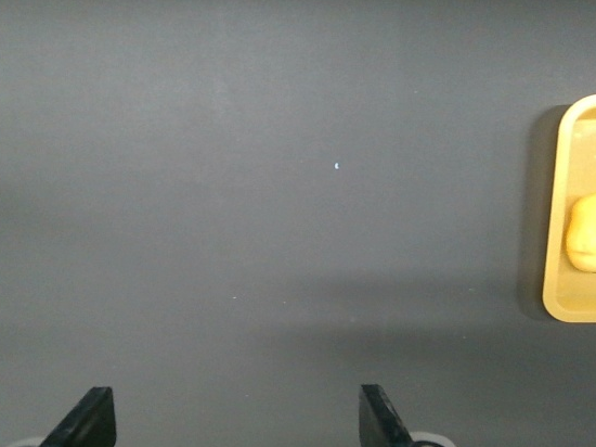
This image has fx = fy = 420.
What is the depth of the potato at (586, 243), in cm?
49.8
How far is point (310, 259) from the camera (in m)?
0.545
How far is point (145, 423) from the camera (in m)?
0.610
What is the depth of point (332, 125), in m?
0.512
